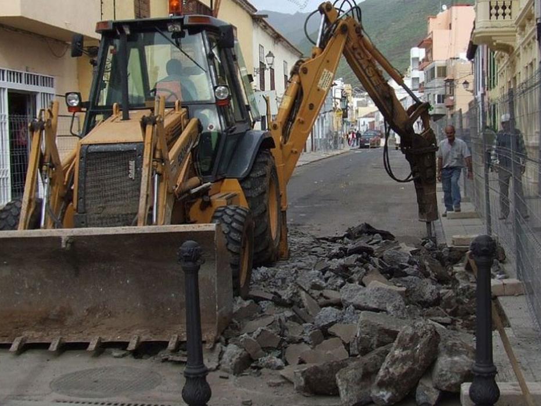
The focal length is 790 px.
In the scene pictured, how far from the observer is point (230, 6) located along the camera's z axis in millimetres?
36132

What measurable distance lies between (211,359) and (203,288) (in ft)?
1.86

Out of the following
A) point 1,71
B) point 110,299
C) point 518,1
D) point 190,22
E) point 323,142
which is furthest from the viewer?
point 323,142

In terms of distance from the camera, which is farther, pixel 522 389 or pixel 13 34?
pixel 13 34

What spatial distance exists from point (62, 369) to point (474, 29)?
2327 cm

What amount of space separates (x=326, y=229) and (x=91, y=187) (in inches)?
293

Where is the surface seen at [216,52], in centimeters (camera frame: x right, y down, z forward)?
(-60, -167, 879)

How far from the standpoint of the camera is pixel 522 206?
6704mm

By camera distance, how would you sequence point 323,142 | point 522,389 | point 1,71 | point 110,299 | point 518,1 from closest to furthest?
point 522,389, point 110,299, point 1,71, point 518,1, point 323,142

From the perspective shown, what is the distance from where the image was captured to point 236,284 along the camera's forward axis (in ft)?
23.5

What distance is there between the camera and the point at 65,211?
738 centimetres

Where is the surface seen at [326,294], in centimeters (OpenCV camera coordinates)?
(55, 90, 777)

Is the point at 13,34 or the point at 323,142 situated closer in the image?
the point at 13,34

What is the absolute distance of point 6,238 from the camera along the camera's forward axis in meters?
6.22

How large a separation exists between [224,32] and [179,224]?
7.67 ft

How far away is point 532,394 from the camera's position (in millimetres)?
4598

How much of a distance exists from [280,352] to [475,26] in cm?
2261

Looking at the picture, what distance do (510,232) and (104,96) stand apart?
4.54 metres

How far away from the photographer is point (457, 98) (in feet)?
216

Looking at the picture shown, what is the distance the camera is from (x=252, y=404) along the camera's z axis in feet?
17.3

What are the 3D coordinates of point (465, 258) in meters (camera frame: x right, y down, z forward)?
(2.39, 0.68, 9.61)

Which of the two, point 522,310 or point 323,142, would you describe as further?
point 323,142

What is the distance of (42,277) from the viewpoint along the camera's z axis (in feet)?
20.6
